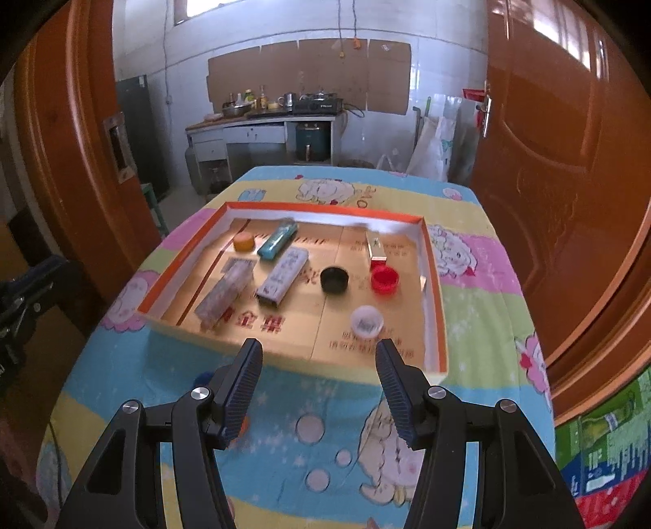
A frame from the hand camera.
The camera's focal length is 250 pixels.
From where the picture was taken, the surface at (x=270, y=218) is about 0.364 m away.
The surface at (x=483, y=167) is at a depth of 0.770 m.
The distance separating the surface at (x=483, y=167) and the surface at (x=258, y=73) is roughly 1.936 m.
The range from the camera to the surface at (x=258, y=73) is 1.561 m.
